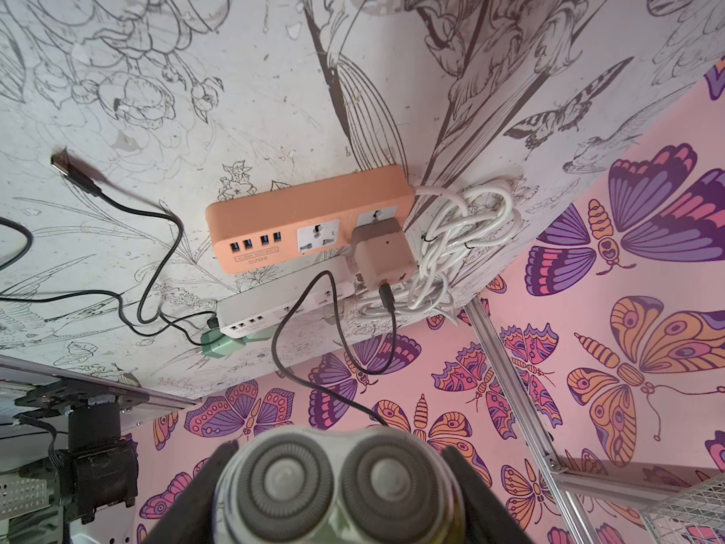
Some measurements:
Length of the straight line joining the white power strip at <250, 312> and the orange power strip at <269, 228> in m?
About 0.152 m.
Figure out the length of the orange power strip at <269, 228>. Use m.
About 0.154 m.
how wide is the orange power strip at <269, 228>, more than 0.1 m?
No.
